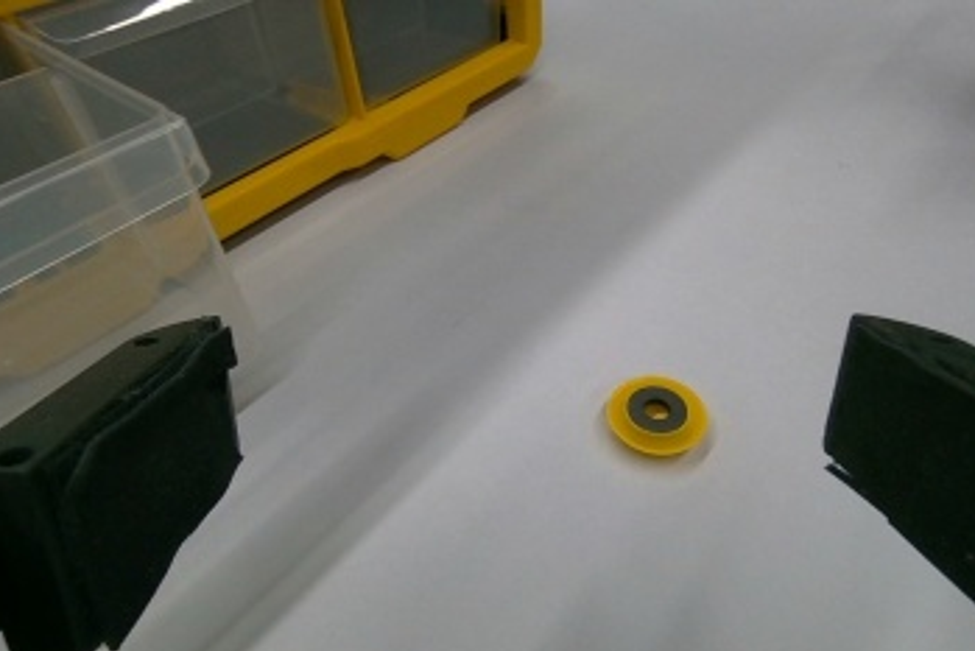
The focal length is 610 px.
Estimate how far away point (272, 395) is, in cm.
20.9
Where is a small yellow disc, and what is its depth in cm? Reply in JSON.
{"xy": [660, 420], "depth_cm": 18.4}
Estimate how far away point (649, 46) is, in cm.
41.4
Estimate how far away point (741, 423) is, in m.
0.189
